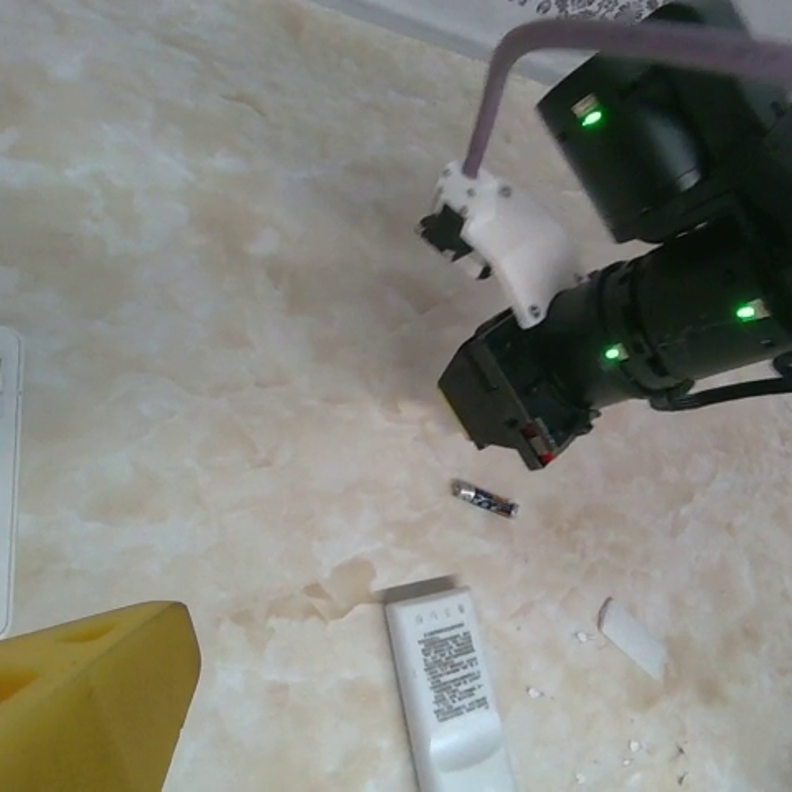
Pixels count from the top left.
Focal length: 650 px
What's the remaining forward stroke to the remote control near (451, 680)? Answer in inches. 6.4 inches
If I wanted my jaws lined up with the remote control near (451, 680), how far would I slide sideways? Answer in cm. 2.3 centimeters to the left
